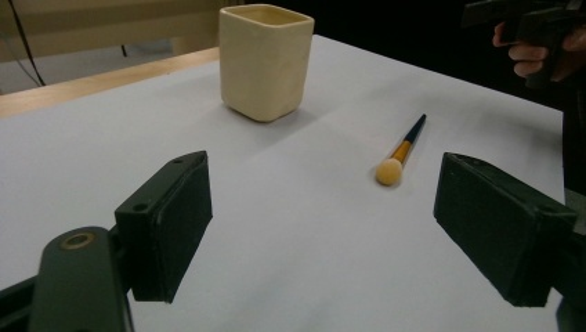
Is the makeup brush at 401,150 less than 10 centimeters out from the lens?
Answer:
no
what is distance between the makeup brush at 401,150 and the cream square cup at 266,61
Answer in cm. Number only.
Answer:
17.1
Need the farther of the spot at pixel 172,39 and the cream square cup at 266,61 from the camera.
Answer:
spot at pixel 172,39
Where along the depth axis is the spot at pixel 260,115, counting from the camera? Answer in cm. Number only.
Answer:
34.3
Where along the depth axis is the spot at pixel 427,93, counting from the camera? Answer in cm. Number only.
Answer:
48.2
